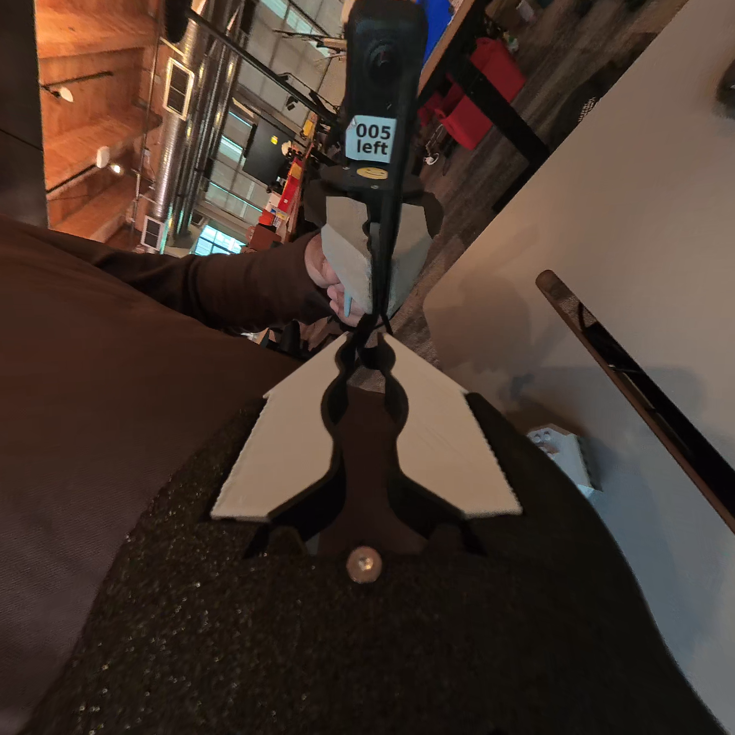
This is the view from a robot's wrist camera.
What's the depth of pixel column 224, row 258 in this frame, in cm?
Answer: 40.4
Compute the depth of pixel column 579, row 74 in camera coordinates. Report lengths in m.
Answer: 1.460
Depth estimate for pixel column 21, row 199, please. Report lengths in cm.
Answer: 224.6
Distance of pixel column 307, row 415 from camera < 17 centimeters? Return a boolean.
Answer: True
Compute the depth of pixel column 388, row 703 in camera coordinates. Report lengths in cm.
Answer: 3.8
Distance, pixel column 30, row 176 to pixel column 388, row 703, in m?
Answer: 3.446
